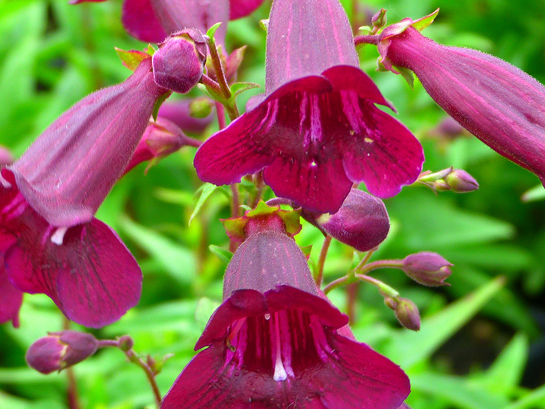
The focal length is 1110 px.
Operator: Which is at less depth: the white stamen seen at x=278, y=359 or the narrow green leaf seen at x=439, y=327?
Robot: the white stamen
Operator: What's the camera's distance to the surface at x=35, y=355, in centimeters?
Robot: 21.8 centimeters
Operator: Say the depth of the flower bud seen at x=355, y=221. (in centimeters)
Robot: 18.8 centimeters
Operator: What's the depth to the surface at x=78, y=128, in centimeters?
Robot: 19.2 centimeters
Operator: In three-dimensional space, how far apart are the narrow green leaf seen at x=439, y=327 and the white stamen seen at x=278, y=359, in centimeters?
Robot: 14.5 centimeters
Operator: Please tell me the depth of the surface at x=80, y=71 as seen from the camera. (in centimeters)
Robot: 40.9 centimeters
